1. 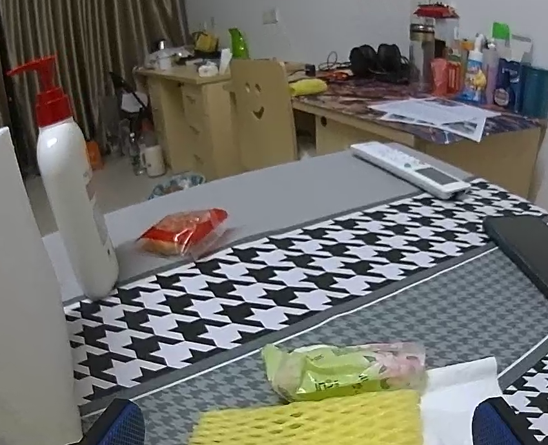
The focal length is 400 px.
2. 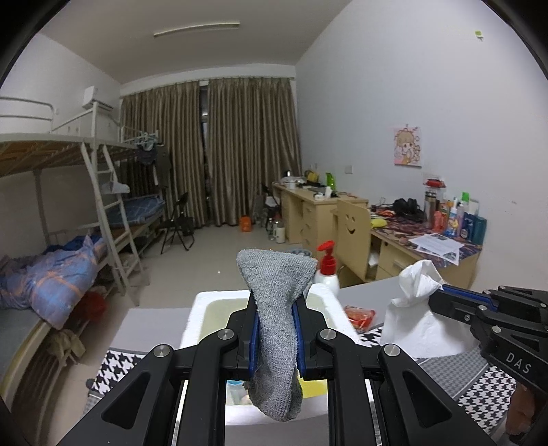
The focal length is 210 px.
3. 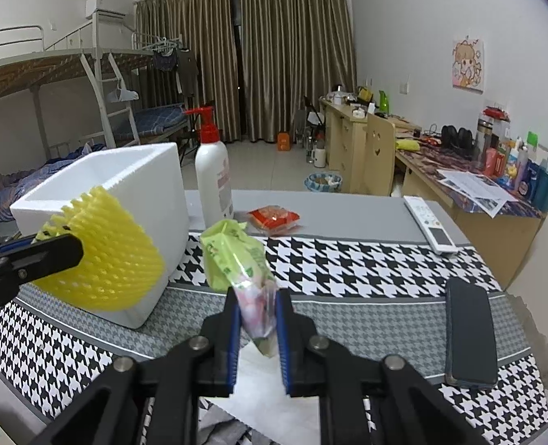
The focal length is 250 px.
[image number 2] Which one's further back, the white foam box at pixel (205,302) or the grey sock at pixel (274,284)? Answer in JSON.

{"value": "white foam box"}

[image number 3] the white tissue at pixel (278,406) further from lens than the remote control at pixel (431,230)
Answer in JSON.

{"value": false}

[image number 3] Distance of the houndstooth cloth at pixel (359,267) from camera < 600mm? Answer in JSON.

{"value": true}

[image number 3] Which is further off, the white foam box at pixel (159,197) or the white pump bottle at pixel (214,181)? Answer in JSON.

{"value": "white pump bottle"}

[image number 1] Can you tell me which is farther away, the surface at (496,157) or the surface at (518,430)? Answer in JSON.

{"value": "surface at (496,157)"}

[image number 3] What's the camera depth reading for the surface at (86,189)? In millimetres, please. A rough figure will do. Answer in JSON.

{"value_mm": 297}

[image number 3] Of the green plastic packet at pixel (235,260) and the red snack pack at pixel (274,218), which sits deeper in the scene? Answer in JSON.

{"value": "red snack pack"}

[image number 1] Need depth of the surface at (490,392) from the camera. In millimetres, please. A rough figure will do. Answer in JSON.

{"value_mm": 187}

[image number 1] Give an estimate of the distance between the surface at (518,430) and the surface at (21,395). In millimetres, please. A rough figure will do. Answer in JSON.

{"value_mm": 178}

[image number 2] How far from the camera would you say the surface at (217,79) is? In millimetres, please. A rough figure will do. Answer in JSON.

{"value_mm": 2883}

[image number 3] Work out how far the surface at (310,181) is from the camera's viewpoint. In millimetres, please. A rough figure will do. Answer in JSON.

{"value_mm": 1765}

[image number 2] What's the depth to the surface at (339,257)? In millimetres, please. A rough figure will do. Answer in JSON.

{"value_mm": 1432}

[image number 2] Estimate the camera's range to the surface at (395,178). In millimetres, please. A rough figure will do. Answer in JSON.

{"value_mm": 1471}

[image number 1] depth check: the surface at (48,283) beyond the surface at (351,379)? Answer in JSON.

{"value": true}

